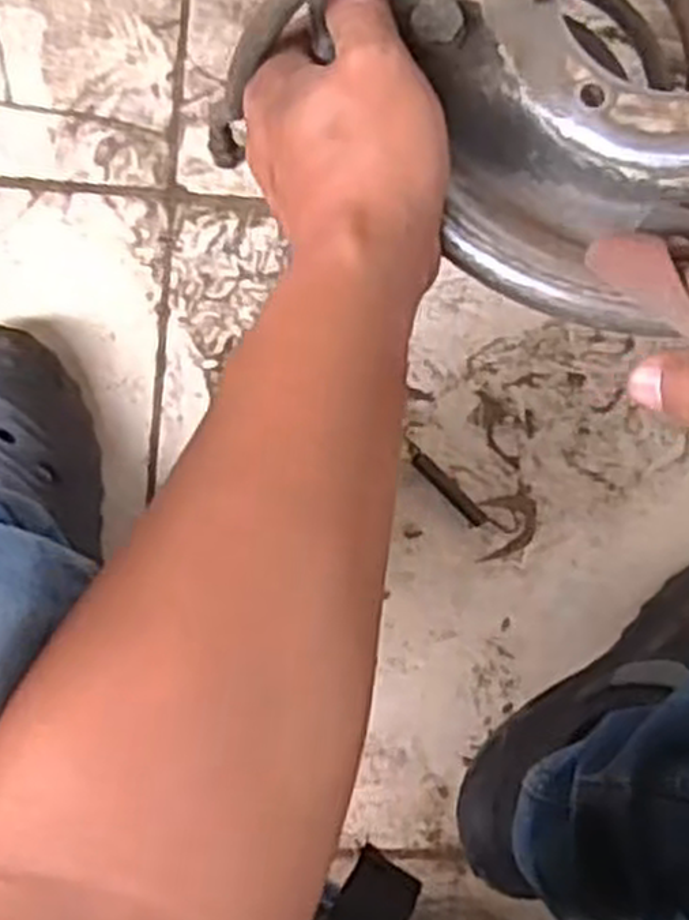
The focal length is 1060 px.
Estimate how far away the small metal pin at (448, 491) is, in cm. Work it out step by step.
Endpoints: (407, 446), (486, 527)
Actual size ≈ 7.3 cm
Apparent size = √((486 - 407)² + (527 - 446)²) = 113 px
Distance from the camera = focal length · actual size / apparent size = 1060 · 7.3 / 113 = 68.5 cm
